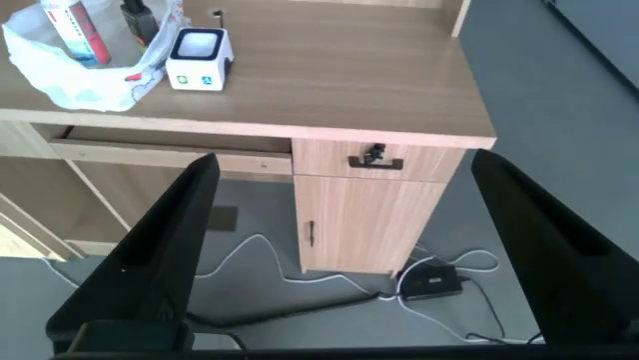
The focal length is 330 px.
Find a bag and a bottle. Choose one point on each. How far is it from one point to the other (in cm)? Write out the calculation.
Bag: at (78, 86), depth ≈ 52.4 cm
Bottle: at (87, 48), depth ≈ 55.7 cm
Offset in the image plane ≈ 7.5 cm
Depth offset = 55.7 - 52.4 = 3.3 cm
Straight-line distance = √(offset in the image plane² + depth offset²) = √(7.5² + 3.3²) = 8.2 cm
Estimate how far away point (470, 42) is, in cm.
200.1
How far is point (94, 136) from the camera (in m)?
0.668
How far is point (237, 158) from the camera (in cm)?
65.0
